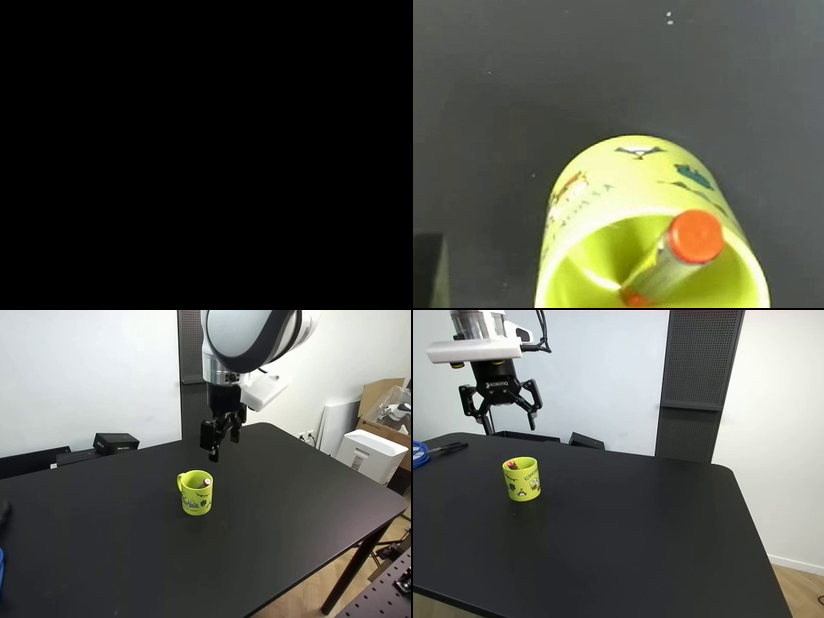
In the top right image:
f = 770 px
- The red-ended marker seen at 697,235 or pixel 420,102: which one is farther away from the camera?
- pixel 420,102
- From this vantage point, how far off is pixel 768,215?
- 39.0 cm
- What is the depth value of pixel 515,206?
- 38.3 cm
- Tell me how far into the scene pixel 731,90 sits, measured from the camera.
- 36.9 cm
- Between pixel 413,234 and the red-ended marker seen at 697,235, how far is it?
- 17.9 cm
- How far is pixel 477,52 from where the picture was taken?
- 35.7 cm
